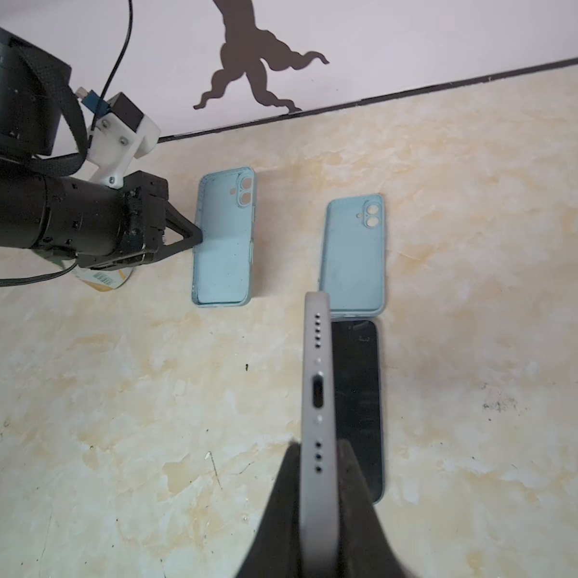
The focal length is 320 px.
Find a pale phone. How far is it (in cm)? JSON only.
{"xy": [319, 350], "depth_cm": 9.3}
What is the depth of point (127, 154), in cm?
30.6
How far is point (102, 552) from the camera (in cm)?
30.0
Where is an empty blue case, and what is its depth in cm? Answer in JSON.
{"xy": [224, 250], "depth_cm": 36.4}
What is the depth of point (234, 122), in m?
0.597
